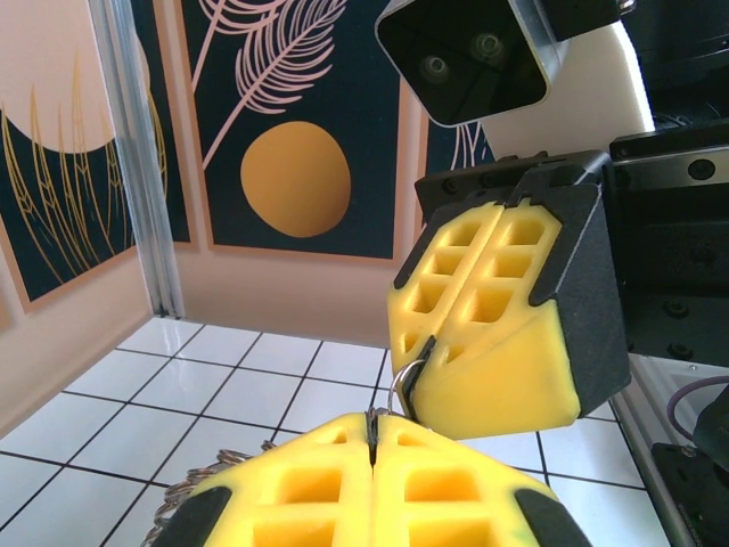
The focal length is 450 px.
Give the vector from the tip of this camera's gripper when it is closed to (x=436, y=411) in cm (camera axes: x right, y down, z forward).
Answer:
(1.6, -0.3, 1.1)

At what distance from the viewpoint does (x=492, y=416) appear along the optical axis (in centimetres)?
10.6

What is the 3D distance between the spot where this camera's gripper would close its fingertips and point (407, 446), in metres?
0.02

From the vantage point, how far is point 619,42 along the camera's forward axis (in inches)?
4.85

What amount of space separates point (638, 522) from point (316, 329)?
0.53 meters

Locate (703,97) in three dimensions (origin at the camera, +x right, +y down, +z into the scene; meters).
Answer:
(0.136, -0.071, 0.177)

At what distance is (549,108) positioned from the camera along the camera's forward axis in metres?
0.14

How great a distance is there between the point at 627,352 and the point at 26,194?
0.65 m

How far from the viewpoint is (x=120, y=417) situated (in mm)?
539

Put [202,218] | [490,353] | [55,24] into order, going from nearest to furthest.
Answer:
[490,353]
[55,24]
[202,218]

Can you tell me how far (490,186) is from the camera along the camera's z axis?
0.15 m

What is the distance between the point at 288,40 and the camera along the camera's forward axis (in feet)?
2.01

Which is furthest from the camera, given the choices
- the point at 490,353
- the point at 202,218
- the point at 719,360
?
the point at 202,218

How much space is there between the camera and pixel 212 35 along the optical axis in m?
0.63

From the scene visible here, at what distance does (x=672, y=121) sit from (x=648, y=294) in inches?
3.50

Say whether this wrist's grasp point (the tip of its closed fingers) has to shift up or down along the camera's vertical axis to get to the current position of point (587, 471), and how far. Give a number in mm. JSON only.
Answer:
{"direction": "down", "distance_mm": 174}

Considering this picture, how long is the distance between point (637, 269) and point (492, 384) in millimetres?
71

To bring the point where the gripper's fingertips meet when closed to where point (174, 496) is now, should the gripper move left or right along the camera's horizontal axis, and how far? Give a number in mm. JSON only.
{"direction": "left", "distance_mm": 179}

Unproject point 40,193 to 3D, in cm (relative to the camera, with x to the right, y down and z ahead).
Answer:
(-40.6, -10.5, 56.3)

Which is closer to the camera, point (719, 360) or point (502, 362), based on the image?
point (502, 362)

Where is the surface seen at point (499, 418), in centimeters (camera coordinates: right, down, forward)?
(3.2, 3.4, 10.6)

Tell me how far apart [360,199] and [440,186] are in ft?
1.74

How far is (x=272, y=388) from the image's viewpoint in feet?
1.96

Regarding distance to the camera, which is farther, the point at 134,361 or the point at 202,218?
the point at 202,218

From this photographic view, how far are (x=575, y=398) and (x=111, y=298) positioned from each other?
746 millimetres

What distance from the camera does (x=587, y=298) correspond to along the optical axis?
0.11 m
